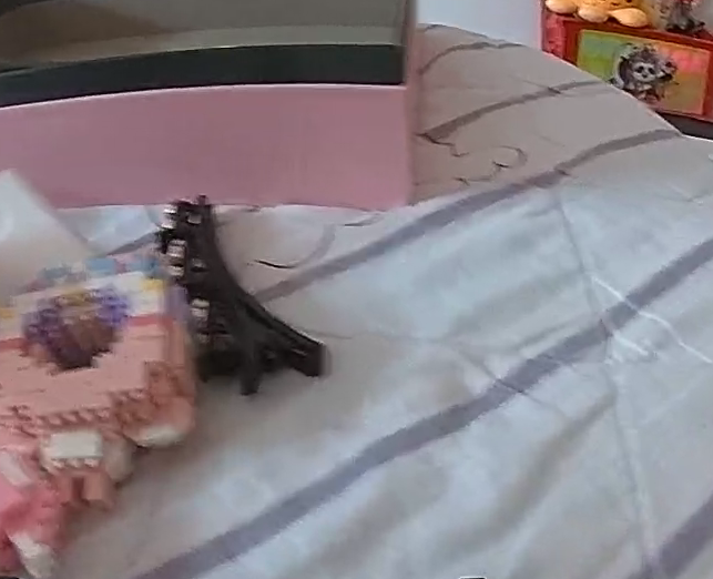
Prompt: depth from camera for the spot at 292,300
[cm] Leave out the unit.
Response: 19.7

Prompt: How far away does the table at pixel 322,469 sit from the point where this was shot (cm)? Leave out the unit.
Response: 14.6

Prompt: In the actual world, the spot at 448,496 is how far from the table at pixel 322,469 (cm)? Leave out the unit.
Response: 2.8

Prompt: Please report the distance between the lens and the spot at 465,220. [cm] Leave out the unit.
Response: 23.0

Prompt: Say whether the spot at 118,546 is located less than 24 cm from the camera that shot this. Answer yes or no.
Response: yes

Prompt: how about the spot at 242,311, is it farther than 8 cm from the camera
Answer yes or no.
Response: yes

